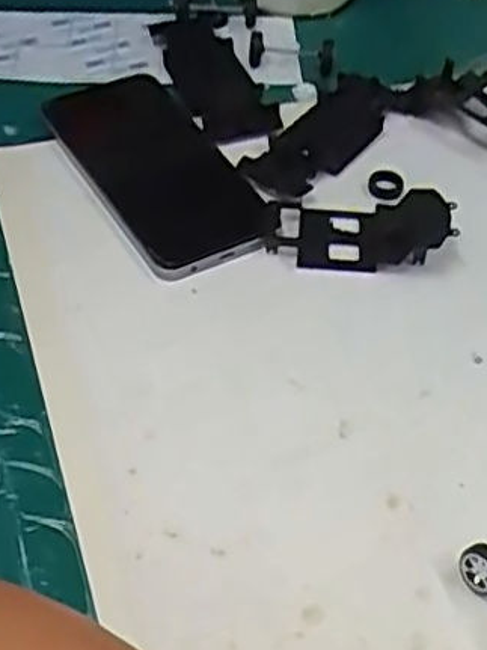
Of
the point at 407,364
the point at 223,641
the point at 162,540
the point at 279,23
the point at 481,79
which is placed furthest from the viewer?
the point at 279,23

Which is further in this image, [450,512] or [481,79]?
[481,79]

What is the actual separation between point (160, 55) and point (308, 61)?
0.098 meters

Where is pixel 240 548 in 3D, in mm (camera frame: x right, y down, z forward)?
(-1, 92, 351)

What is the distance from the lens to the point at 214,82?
1.908 feet

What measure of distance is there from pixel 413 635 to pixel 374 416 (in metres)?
0.106

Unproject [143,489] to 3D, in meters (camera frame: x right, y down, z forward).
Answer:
(-0.042, 0.070, 0.368)

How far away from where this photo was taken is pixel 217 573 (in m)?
0.343

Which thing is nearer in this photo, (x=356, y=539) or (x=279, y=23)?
(x=356, y=539)

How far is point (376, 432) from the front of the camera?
388 millimetres

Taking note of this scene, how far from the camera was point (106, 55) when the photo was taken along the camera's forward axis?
59.6cm

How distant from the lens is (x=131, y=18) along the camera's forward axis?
606mm

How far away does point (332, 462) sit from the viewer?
0.379 metres

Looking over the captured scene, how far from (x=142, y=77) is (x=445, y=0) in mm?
230

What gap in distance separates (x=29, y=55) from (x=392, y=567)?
425mm

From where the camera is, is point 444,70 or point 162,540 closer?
point 162,540

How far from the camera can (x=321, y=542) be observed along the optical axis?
0.353 m

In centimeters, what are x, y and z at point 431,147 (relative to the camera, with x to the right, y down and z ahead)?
(11.2, -10.4, 52.9)

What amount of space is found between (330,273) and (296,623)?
196 mm

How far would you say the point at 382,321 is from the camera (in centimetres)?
43.4

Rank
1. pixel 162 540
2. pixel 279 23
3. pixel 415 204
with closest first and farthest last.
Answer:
pixel 162 540 → pixel 415 204 → pixel 279 23

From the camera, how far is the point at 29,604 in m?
0.273

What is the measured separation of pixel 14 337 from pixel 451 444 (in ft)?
0.696
